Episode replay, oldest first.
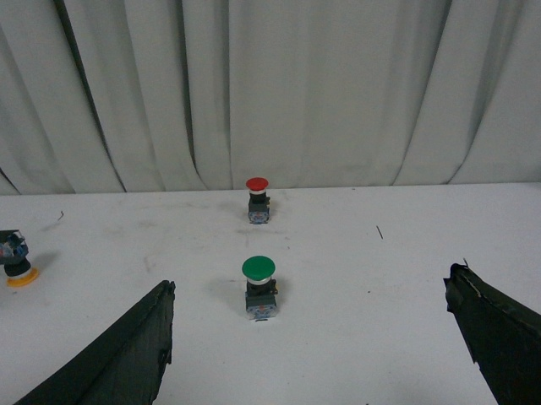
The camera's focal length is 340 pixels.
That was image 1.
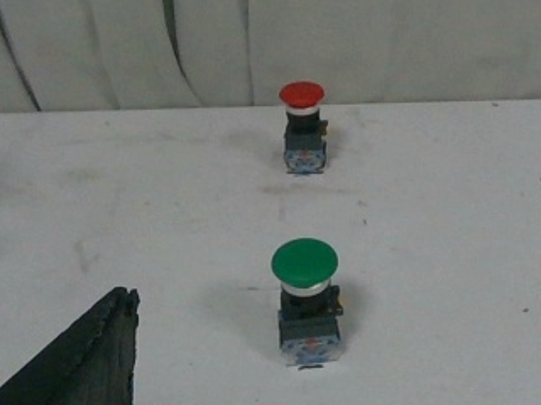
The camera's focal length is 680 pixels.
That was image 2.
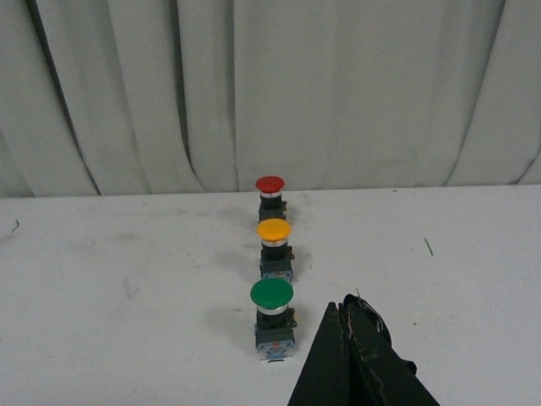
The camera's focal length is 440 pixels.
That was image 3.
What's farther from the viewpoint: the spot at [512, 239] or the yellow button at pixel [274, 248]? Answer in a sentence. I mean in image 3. Of the spot at [512, 239] and the yellow button at pixel [274, 248], the camera is farther from the spot at [512, 239].
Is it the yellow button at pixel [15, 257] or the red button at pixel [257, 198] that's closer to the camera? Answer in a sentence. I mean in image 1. Of the yellow button at pixel [15, 257] and the red button at pixel [257, 198], nearest the camera position is the yellow button.
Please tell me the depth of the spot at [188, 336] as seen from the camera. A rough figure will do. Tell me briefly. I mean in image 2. The depth of the spot at [188, 336] is 45 cm.
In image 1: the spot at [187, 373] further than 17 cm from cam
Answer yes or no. yes
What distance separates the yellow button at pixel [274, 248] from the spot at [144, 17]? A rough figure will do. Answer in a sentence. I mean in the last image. Taking depth into account, the yellow button at pixel [274, 248] and the spot at [144, 17] are 33 cm apart.
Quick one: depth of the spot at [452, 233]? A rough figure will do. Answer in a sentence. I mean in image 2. The spot at [452, 233] lies at roughly 51 cm from the camera.
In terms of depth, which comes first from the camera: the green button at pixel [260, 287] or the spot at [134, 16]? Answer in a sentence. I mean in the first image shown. In the depth comparison of the green button at pixel [260, 287] and the spot at [134, 16], the closer one is the green button at pixel [260, 287].
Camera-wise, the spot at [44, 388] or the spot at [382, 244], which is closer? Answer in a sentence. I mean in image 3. For the spot at [44, 388] versus the spot at [382, 244], closer to the camera is the spot at [44, 388].
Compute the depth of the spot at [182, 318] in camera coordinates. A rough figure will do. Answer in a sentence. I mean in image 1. The camera sees the spot at [182, 318] at a depth of 42 cm.
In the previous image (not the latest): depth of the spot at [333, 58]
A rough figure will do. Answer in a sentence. In camera coordinates, the spot at [333, 58] has a depth of 65 cm.
